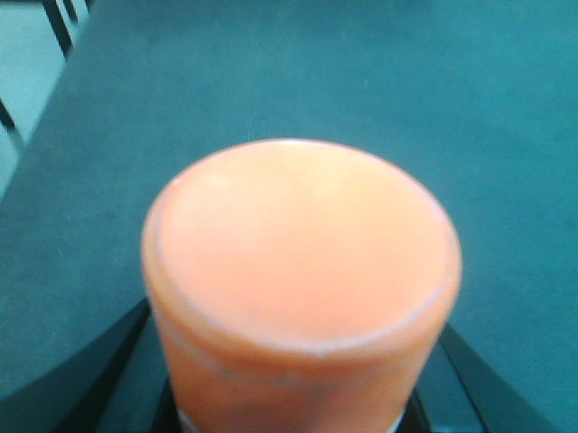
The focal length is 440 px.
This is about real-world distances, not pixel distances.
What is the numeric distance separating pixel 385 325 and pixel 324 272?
0.039 feet

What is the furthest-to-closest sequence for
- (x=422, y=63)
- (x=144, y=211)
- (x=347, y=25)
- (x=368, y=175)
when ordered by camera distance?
(x=347, y=25)
(x=422, y=63)
(x=144, y=211)
(x=368, y=175)

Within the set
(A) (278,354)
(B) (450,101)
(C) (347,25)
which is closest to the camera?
(A) (278,354)

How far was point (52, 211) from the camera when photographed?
18.74 inches

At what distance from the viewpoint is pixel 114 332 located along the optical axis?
9.0 centimetres

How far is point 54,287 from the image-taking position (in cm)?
42.1

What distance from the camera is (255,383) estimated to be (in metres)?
0.063

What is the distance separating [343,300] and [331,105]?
0.533m

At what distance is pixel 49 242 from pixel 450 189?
0.424m

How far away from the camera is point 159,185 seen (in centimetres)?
49.3

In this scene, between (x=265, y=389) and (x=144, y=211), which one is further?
(x=144, y=211)

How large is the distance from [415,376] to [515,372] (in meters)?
0.367

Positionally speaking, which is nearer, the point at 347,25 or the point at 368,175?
the point at 368,175

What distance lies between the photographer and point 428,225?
0.250 feet

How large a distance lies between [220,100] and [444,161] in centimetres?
28.8

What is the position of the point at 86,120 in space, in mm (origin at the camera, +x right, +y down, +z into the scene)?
(-243, -98, 562)

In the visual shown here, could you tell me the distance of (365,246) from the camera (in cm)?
7.2

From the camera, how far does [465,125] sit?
55.4 centimetres

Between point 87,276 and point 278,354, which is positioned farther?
point 87,276

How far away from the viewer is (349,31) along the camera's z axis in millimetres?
677

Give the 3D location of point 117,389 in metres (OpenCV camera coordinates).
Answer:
(-0.029, 0.034, 0.079)

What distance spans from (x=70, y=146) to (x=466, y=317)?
46.8 centimetres

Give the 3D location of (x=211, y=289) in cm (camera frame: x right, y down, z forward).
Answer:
(-1.0, 1.3, 6.4)
